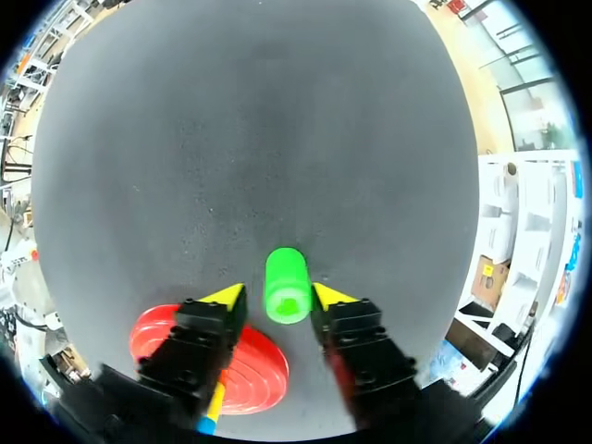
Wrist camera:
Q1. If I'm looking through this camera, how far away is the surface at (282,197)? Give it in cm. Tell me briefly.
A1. The z-distance from the camera to the surface at (282,197) is 13.0 cm.

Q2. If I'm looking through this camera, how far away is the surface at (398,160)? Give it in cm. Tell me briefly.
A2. The z-distance from the camera to the surface at (398,160) is 13.1 cm.

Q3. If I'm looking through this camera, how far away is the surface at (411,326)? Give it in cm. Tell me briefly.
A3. The z-distance from the camera to the surface at (411,326) is 15.3 cm.

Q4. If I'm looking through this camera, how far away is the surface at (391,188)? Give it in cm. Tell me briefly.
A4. The z-distance from the camera to the surface at (391,188) is 13.3 cm.

